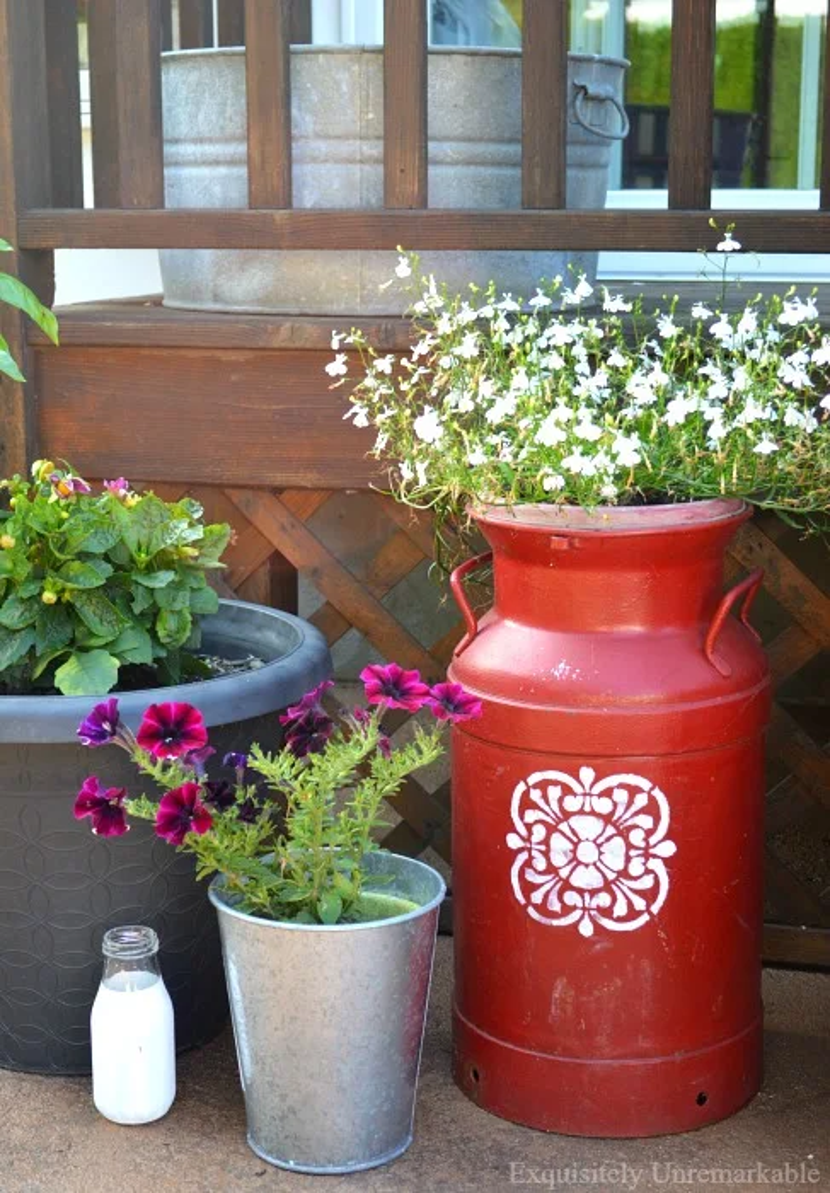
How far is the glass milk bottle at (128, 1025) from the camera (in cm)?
234.6
